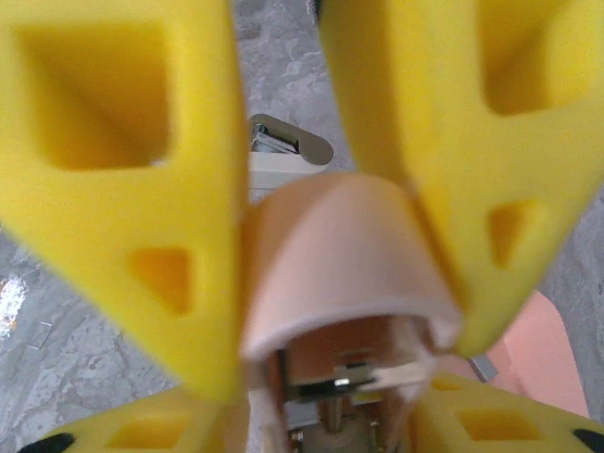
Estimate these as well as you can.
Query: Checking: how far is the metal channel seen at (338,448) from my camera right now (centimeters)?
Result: 8 cm
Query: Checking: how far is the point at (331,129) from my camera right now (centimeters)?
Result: 36 cm
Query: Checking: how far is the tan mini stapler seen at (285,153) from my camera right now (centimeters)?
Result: 30 cm
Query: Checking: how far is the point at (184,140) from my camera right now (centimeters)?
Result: 3 cm
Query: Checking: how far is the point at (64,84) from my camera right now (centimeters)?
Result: 3 cm
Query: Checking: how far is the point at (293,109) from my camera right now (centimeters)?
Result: 36 cm
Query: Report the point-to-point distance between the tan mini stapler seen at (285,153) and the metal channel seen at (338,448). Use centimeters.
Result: 24 cm
